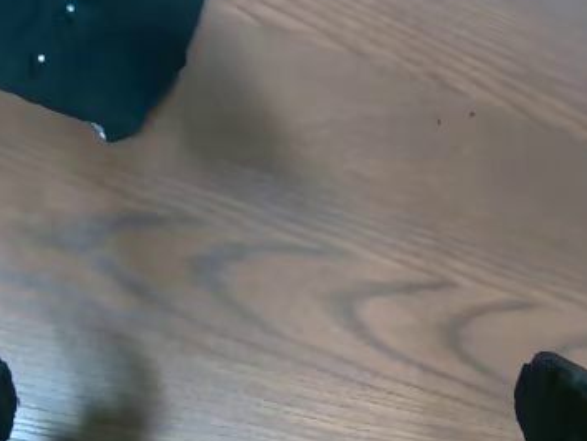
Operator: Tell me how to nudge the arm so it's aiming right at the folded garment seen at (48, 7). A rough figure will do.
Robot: Left by 141mm and up by 28mm
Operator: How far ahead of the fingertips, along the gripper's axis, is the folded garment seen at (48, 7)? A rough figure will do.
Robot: Approx. 292mm
